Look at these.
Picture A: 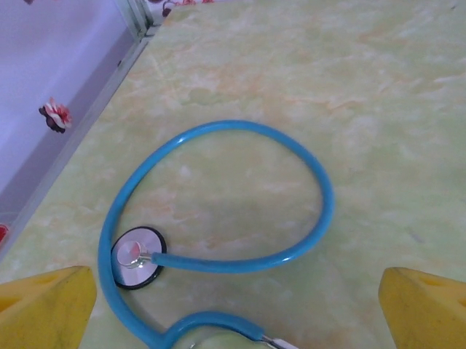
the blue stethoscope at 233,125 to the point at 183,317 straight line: 16.4 centimetres
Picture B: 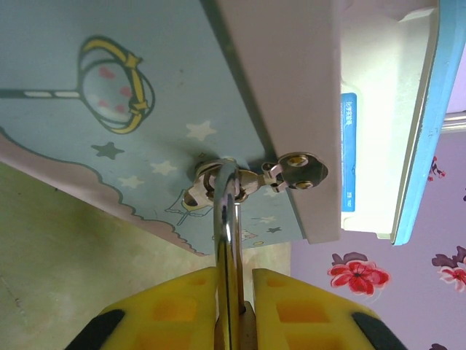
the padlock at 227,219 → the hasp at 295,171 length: 2.2 centimetres
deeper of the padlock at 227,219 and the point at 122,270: The point at 122,270
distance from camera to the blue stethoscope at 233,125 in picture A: 26.6 centimetres
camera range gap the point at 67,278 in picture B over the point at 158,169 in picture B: 2.5 centimetres
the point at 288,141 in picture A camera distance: 24.2 centimetres
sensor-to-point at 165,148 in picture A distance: 26.4 centimetres
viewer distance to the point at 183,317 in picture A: 18.2 centimetres
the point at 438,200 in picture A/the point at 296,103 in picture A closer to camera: The point at 438,200 in picture A
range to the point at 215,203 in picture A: 22.7 centimetres
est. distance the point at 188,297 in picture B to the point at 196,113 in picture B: 4.4 centimetres
